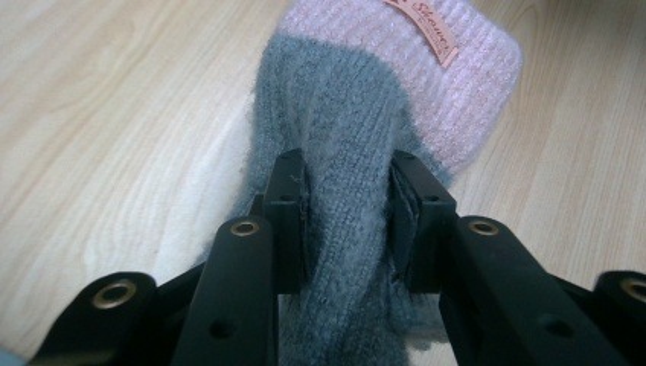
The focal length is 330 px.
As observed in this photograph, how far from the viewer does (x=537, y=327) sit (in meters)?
0.050

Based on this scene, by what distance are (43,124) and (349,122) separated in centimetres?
20.1

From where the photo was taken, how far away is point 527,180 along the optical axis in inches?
7.57

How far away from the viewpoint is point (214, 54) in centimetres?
21.2

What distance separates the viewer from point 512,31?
0.224 meters

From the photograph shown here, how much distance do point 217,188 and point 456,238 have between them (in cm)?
14.3

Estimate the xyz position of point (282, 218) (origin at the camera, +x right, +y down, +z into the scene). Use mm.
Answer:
(-9, 8, 77)

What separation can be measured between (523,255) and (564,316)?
0.016m

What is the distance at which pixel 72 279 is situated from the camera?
0.167 m

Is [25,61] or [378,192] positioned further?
[25,61]

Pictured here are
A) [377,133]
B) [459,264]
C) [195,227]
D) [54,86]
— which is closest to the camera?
[459,264]

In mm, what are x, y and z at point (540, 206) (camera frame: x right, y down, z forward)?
(124, 13, 188)

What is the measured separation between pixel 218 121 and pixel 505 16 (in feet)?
0.679

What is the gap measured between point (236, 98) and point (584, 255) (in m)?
0.218

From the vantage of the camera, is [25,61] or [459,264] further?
[25,61]

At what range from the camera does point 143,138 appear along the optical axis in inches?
7.57

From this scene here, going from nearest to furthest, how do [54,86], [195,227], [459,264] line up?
[459,264] → [195,227] → [54,86]

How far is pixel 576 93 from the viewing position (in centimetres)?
21.1

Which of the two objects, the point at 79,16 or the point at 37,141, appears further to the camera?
the point at 79,16

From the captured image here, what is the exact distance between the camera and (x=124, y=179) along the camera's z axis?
0.604 feet

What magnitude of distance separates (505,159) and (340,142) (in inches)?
5.85

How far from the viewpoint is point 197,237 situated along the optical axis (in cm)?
17.6

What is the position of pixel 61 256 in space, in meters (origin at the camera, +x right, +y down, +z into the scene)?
(-0.135, 0.038, 0.170)
